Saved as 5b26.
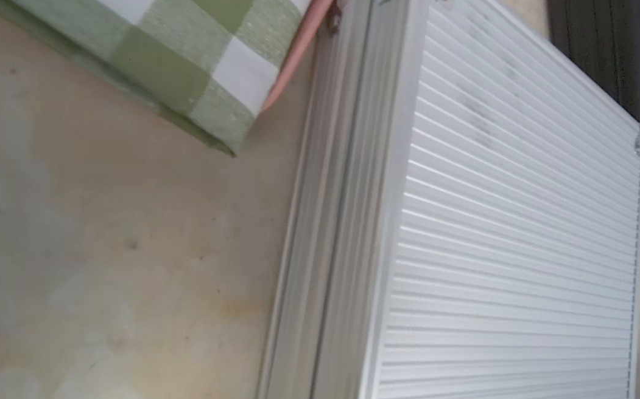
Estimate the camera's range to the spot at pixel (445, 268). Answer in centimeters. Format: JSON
{"result_cm": 13.5}
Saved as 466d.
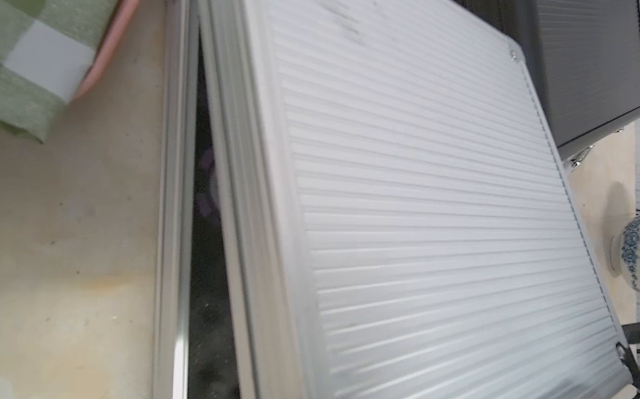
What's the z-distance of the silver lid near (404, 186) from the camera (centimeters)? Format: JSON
{"result_cm": 13.7}
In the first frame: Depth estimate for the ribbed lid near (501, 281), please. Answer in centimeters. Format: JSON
{"result_cm": 14.9}
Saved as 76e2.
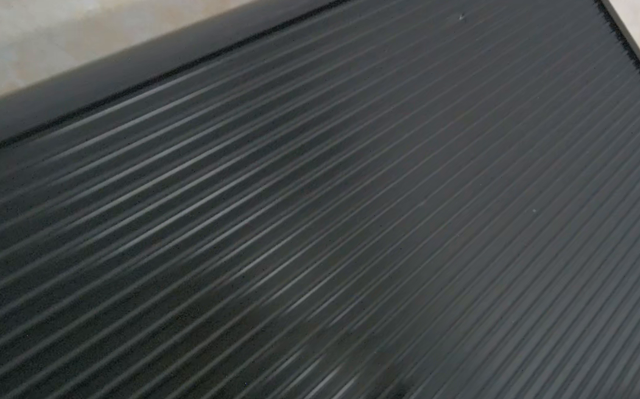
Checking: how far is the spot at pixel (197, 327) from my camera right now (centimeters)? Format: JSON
{"result_cm": 10.9}
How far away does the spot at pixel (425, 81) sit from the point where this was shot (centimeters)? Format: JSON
{"result_cm": 14.4}
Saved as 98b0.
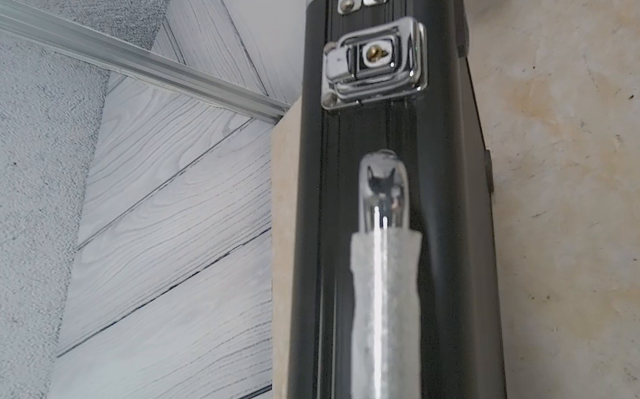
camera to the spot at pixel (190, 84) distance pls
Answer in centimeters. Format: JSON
{"result_cm": 52.3}
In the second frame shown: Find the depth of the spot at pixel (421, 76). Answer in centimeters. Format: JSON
{"result_cm": 16.8}
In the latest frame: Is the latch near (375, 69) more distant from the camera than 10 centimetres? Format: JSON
{"result": true}
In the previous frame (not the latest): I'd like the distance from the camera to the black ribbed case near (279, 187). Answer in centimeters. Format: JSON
{"result_cm": 12.3}
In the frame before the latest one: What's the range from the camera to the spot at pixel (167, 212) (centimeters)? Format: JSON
{"result_cm": 11.4}
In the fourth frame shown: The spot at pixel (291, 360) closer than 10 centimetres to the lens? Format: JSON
{"result": false}
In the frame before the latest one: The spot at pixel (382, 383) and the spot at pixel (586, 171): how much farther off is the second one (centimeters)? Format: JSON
{"result_cm": 4.0}
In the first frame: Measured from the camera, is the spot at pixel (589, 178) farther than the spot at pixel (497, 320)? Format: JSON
{"result": true}
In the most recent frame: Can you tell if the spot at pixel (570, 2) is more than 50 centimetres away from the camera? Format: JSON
{"result": false}
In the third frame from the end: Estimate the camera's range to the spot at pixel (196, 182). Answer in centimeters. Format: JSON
{"result_cm": 16.5}
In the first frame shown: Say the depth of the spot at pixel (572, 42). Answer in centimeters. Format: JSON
{"result_cm": 27.0}
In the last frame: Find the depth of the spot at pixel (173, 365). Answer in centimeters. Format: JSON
{"result_cm": 53.5}
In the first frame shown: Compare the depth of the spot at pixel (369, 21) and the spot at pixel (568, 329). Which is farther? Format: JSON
{"result": "spot at pixel (568, 329)"}
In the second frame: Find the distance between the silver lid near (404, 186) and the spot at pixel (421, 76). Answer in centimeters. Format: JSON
{"result_cm": 5.6}
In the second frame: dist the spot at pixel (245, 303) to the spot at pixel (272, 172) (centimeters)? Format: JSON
{"result_cm": 3.4}
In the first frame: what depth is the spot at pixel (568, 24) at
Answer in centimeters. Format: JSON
{"result_cm": 27.2}
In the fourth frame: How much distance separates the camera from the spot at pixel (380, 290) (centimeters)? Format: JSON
{"result_cm": 8.8}
